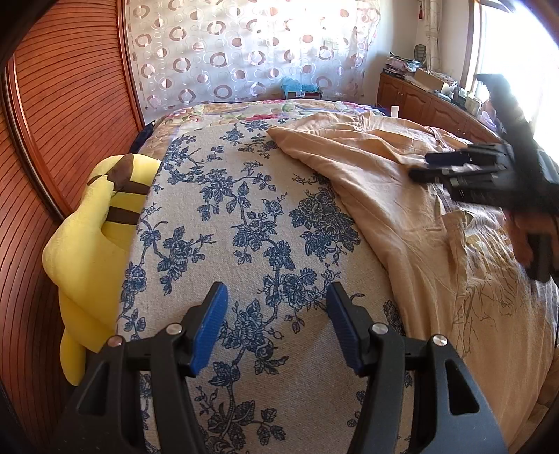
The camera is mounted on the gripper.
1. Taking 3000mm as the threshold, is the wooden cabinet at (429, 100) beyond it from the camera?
Nope
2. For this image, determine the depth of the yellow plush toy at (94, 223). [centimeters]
Roughly 22.2cm
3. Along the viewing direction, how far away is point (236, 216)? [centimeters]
Roughly 16.3cm
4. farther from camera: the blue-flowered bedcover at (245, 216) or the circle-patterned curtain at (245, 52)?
The circle-patterned curtain
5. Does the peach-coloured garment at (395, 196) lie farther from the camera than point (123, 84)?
Nope
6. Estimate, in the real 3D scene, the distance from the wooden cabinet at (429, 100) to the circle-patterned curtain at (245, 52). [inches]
Roughly 61.5in
